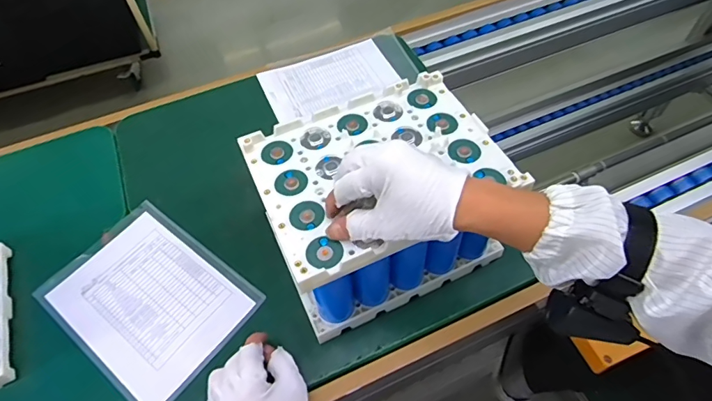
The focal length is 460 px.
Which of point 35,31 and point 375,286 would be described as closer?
point 375,286

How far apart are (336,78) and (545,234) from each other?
498mm

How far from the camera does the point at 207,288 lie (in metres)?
0.546

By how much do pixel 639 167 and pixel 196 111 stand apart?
5.753 ft

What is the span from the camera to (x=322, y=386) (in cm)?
48.1

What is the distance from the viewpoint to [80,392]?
0.549 m

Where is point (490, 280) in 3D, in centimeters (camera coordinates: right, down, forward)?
(15.5, 9.2, 52.7)

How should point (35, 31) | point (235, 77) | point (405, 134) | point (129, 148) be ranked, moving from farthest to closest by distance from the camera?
point (35, 31), point (235, 77), point (129, 148), point (405, 134)

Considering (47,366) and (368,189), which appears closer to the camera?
(368,189)

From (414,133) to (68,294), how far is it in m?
0.451

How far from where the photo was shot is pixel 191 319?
526mm

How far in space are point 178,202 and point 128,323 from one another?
0.551 ft

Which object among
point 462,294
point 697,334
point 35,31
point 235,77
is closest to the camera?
point 697,334

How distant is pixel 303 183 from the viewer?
44.3cm

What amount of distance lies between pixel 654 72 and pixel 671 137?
0.623 ft

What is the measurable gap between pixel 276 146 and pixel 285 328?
205 millimetres

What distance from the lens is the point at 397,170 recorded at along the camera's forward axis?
0.354 m

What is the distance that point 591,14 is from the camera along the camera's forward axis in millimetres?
942

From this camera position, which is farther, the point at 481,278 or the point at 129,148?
the point at 129,148

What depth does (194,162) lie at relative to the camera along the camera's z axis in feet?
2.176

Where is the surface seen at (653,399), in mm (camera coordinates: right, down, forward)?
(468, 314, 723)

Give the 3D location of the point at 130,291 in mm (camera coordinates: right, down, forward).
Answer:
(-269, 109, 549)

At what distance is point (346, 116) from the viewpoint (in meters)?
0.490
